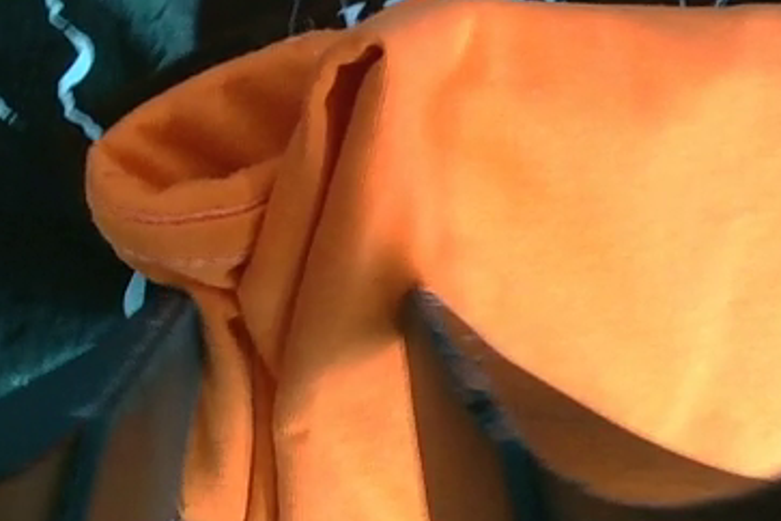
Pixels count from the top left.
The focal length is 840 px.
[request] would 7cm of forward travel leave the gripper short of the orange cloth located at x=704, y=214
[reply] No.
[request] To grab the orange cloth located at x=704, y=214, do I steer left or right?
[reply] Right.
